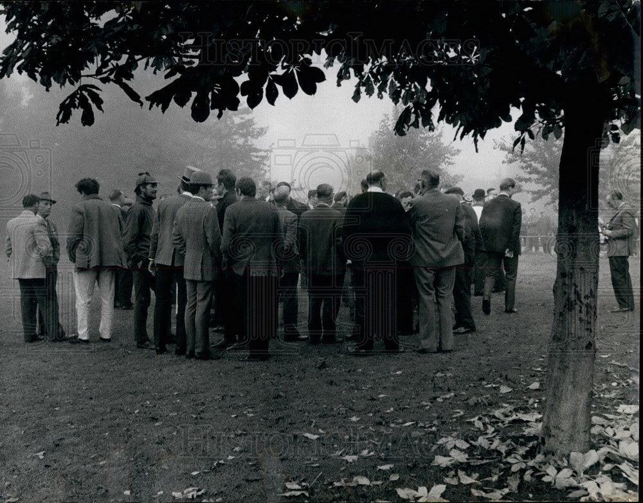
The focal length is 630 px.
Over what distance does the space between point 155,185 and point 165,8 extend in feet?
17.3

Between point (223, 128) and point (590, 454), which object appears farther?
point (223, 128)

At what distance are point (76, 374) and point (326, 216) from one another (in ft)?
12.1

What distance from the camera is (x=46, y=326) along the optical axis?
9344mm

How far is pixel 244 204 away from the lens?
25.1 feet

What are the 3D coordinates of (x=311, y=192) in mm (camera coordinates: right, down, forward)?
(-190, -1122, 12078)

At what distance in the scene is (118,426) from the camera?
537 centimetres

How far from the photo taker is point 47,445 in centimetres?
495

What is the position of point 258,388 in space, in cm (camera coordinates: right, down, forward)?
(-65, 141, 649)

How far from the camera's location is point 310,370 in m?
7.24

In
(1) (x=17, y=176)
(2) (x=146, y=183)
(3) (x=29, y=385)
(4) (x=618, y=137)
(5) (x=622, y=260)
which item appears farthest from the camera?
(1) (x=17, y=176)

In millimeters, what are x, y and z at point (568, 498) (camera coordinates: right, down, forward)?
(1500, 1496, 3844)

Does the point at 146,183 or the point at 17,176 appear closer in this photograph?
the point at 146,183

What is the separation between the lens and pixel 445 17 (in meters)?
3.29

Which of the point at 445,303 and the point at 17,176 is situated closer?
the point at 445,303

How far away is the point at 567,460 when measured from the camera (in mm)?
4285

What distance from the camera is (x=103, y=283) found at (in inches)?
343

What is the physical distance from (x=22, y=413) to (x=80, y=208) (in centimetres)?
345

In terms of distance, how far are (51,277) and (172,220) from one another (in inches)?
98.8

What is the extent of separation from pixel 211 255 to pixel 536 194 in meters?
40.3

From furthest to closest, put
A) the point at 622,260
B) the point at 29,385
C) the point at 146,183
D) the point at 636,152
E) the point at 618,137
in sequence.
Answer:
the point at 622,260
the point at 146,183
the point at 29,385
the point at 618,137
the point at 636,152

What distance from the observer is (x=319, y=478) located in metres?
4.23

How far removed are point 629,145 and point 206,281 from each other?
4.86 meters
